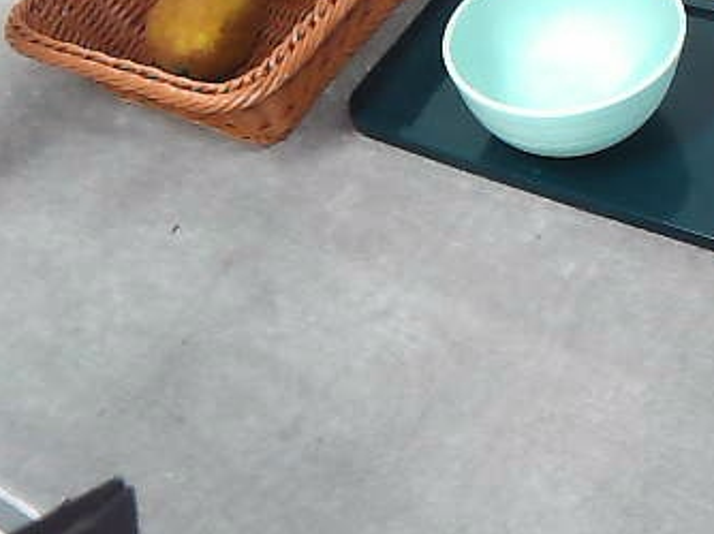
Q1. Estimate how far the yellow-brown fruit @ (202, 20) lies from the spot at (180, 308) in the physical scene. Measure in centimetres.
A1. about 16 centimetres

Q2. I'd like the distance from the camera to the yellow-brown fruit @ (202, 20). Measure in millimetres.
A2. about 544 millimetres

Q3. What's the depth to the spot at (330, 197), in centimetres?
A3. about 52 centimetres

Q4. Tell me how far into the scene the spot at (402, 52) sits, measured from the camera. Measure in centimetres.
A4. about 57 centimetres

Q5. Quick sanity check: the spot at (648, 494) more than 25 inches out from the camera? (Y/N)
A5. N

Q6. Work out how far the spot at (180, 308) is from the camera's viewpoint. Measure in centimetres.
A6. about 50 centimetres

